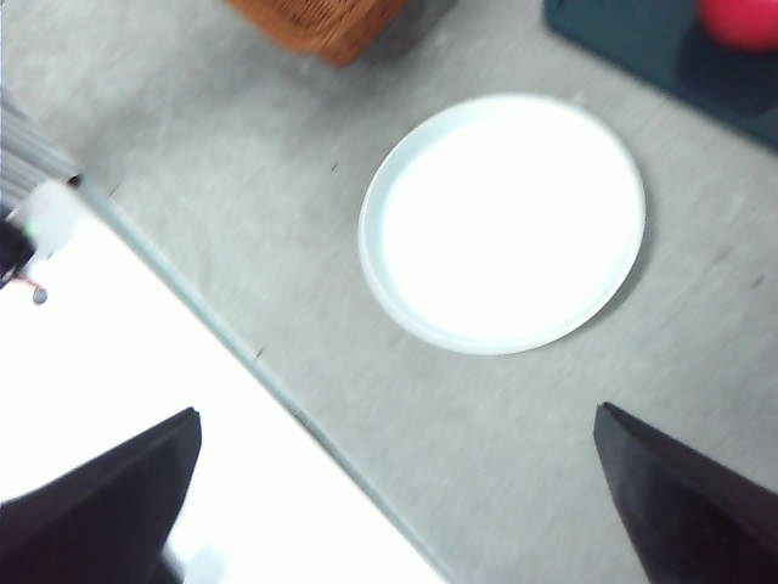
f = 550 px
For the tool to point directly at the dark tray at pixel x=652, y=37, does it move up or down in the camera picture?
Up.
how much do we translate the arm in the plane at right angles to the fingers to target the basket at pixel x=333, y=29
Left 4.6cm, then up 10.3cm.
Does the dark tray at pixel x=652, y=37 sit on the left-hand side of the gripper in this picture? True or false?
False.
how far do I still have to push forward to be even with the dark tray at pixel x=652, y=37
Approximately 31.7cm.
